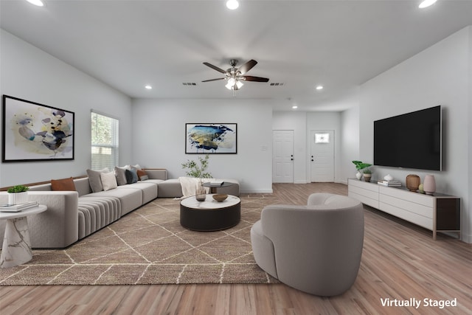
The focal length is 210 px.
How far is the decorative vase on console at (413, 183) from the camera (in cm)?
325.0
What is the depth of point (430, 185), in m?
2.92
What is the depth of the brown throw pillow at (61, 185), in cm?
315.6
